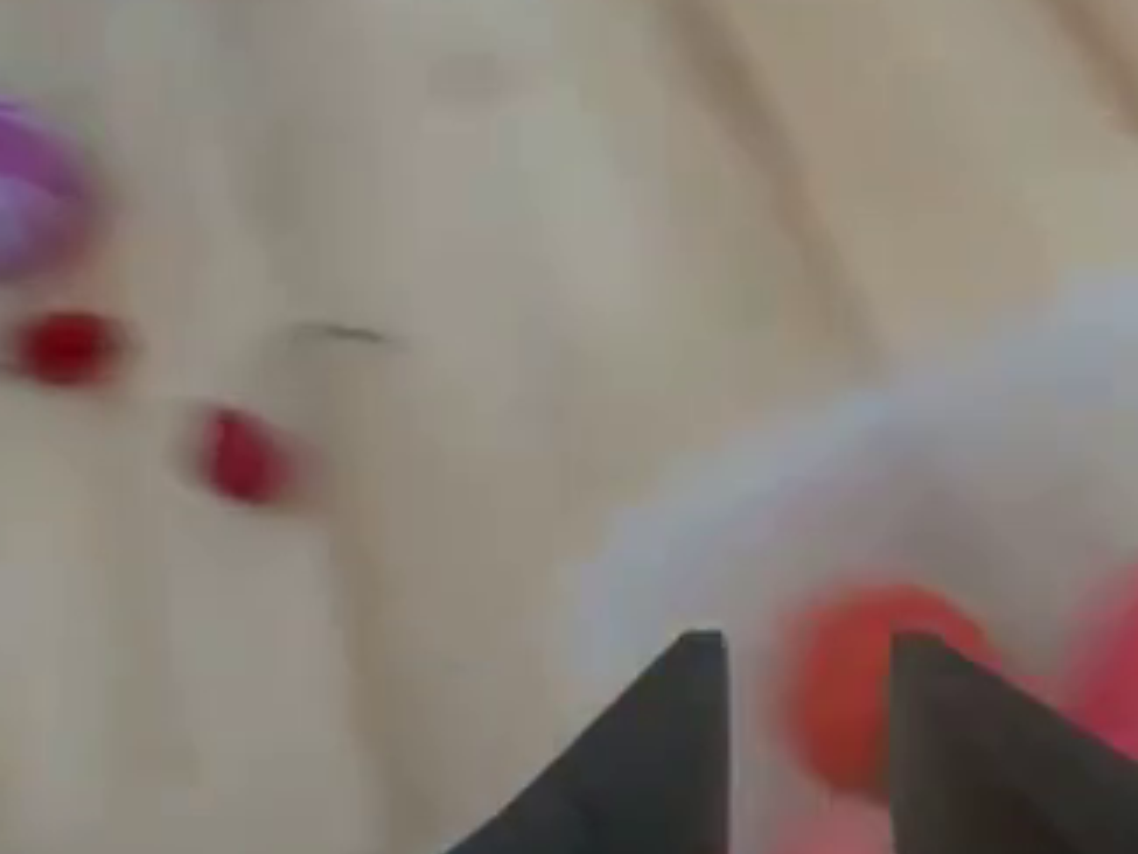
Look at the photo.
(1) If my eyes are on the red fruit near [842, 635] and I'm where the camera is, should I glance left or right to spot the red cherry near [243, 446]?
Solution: Left
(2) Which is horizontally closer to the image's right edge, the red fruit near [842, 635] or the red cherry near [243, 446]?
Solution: The red fruit
